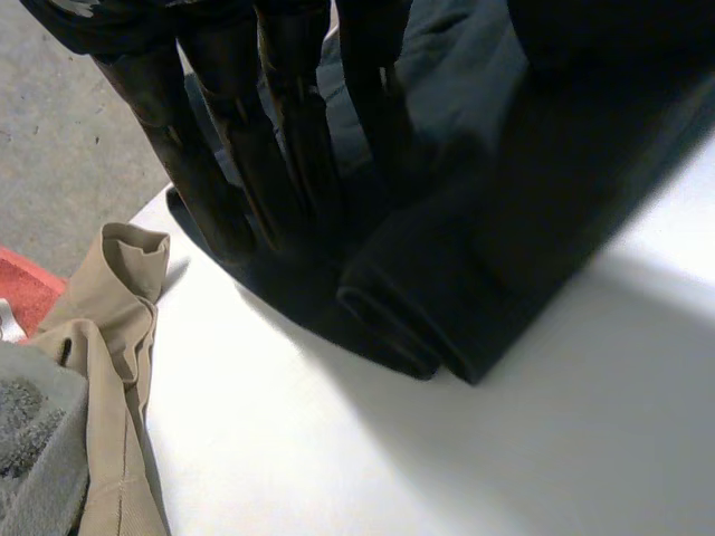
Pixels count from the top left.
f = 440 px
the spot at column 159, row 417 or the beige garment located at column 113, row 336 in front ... spot at column 159, row 417
